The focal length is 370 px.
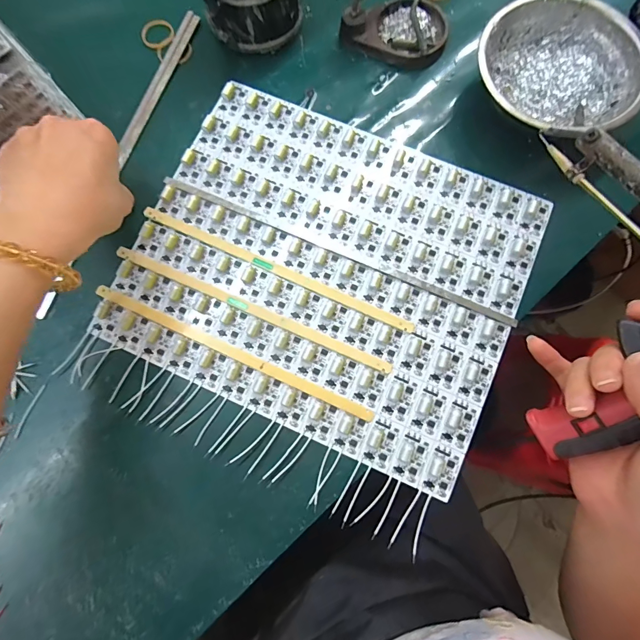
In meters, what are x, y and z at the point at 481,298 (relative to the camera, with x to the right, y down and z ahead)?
(0.123, -0.016, 0.279)

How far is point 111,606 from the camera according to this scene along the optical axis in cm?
24.4

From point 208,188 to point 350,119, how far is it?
0.448ft

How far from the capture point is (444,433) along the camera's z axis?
0.26 m

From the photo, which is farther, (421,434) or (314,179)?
(314,179)

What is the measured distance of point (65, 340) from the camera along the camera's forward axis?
28.3cm

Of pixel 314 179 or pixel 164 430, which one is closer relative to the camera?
pixel 164 430

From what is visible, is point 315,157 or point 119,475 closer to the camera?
point 119,475

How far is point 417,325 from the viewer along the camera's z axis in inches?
10.83

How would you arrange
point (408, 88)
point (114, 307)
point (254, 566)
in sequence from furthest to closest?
point (408, 88) > point (114, 307) > point (254, 566)

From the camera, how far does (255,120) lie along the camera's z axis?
31.5cm

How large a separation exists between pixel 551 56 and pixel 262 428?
0.39m

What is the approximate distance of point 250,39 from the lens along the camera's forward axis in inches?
12.51

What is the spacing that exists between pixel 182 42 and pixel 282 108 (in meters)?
0.12

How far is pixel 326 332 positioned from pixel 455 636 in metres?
0.22

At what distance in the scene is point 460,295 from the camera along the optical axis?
0.28 meters

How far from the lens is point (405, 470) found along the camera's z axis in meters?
0.26

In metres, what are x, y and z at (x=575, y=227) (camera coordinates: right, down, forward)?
(0.202, -0.073, 0.289)

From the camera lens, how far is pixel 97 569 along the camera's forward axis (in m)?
0.25

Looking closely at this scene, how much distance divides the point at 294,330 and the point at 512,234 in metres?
0.19

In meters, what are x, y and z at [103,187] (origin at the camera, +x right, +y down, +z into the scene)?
(-0.139, -0.085, 0.235)

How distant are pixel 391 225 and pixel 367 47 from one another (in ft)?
0.57

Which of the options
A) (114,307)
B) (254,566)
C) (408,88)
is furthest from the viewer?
(408,88)
